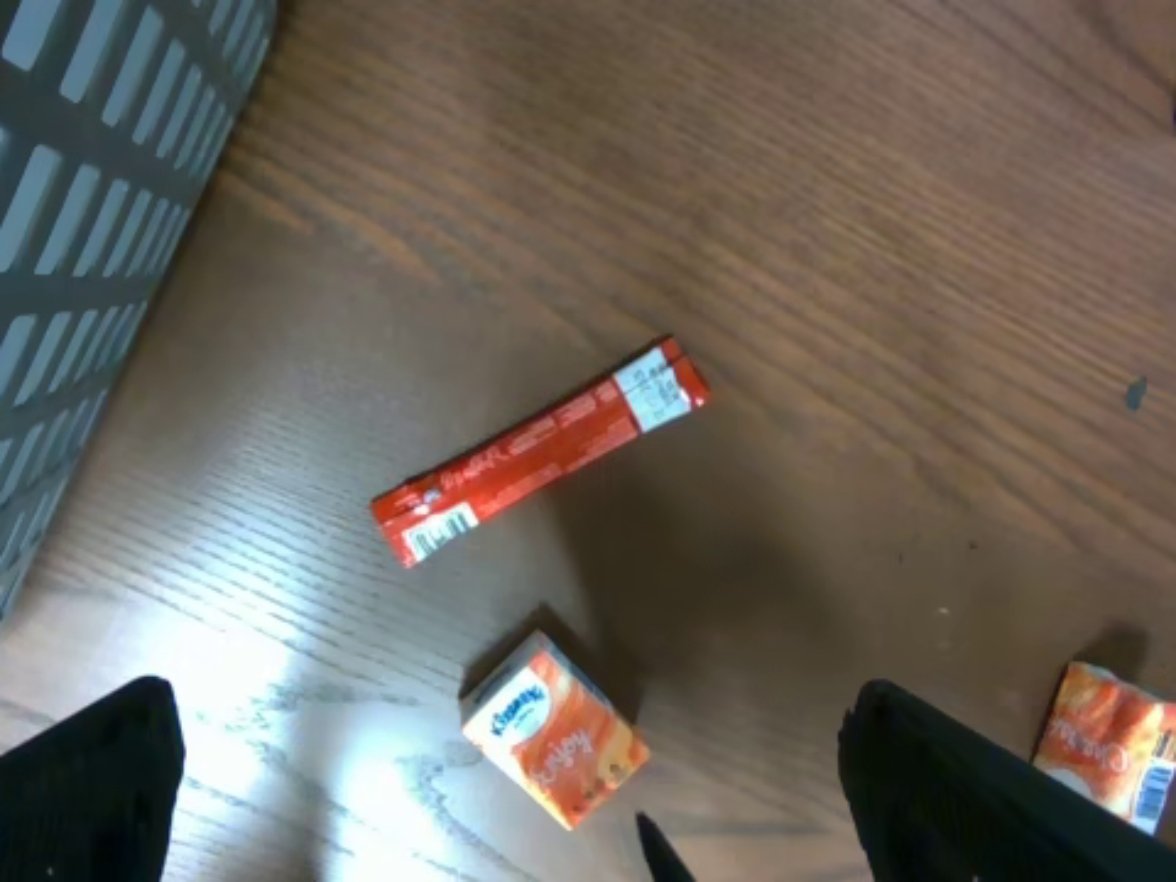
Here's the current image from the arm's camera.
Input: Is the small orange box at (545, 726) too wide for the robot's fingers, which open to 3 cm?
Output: yes
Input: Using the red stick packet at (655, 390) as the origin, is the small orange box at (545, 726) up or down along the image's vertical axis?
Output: down
